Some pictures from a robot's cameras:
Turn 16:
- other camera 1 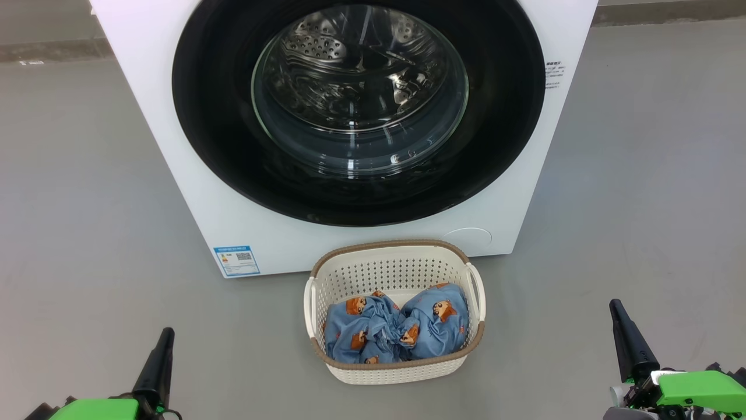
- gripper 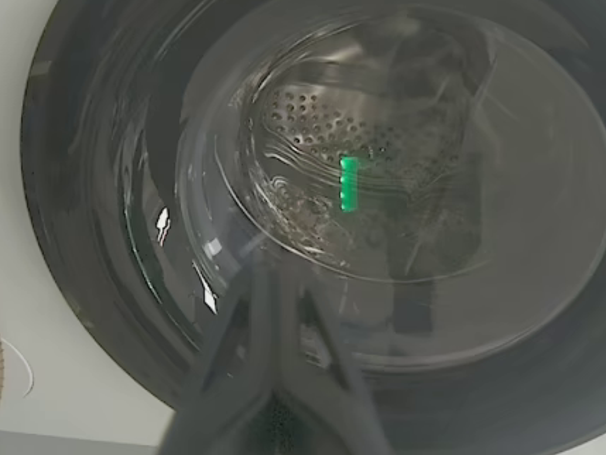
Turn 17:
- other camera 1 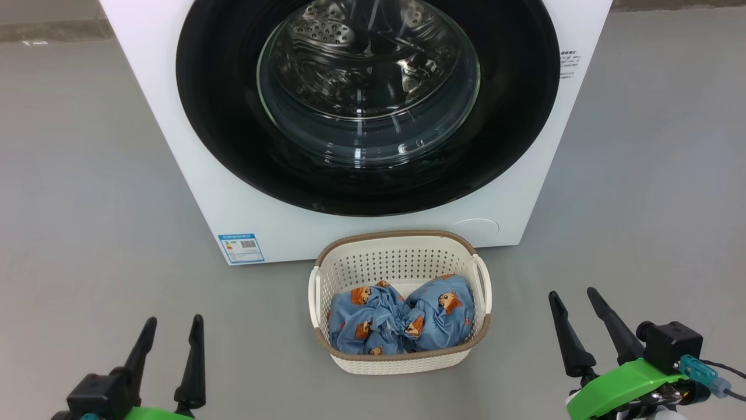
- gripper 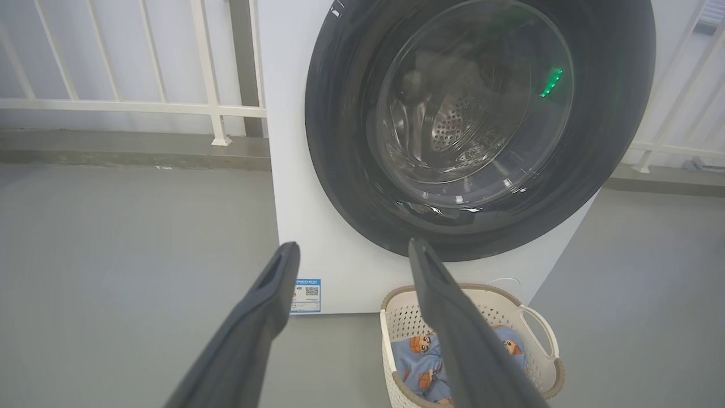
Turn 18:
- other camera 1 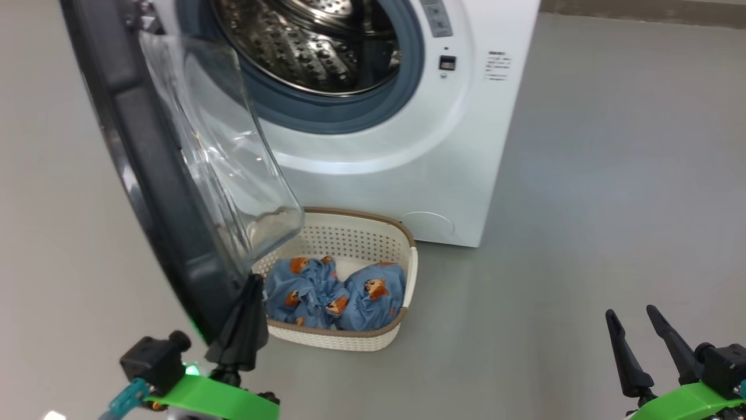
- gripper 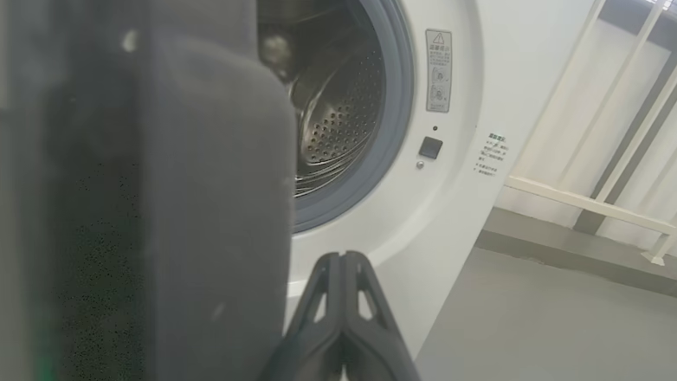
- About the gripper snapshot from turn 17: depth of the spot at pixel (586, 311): 70 centimetres
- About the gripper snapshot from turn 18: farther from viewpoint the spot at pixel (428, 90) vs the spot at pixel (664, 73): The spot at pixel (664, 73)
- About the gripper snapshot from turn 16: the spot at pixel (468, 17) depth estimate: 42 centimetres
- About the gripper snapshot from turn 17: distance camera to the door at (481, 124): 46 centimetres
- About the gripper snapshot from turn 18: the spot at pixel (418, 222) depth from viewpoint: 49 centimetres
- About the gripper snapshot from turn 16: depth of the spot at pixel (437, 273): 54 centimetres
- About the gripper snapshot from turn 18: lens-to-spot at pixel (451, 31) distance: 41 centimetres
